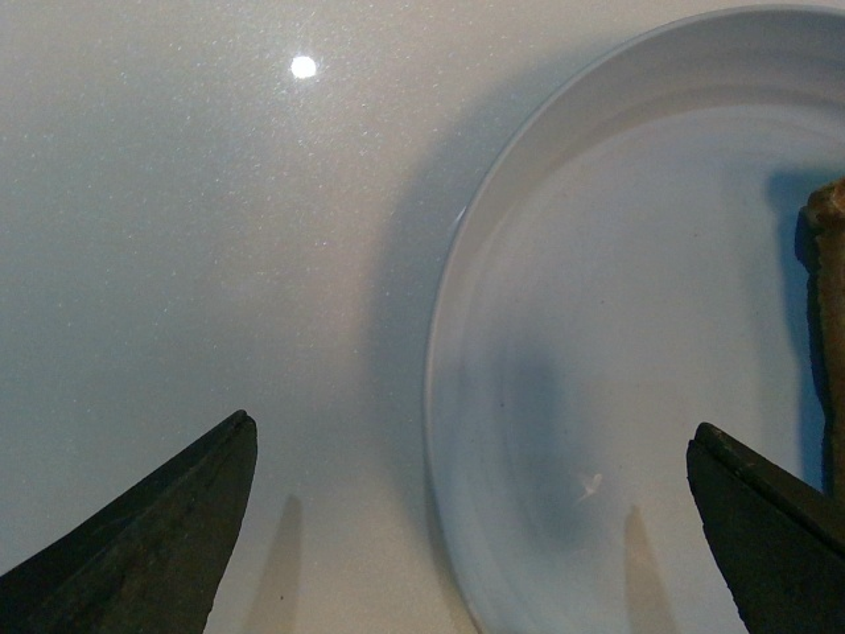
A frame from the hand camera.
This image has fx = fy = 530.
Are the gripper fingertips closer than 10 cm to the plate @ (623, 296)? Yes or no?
Yes

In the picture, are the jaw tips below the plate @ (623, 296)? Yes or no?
Yes

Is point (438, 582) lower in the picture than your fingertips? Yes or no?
Yes

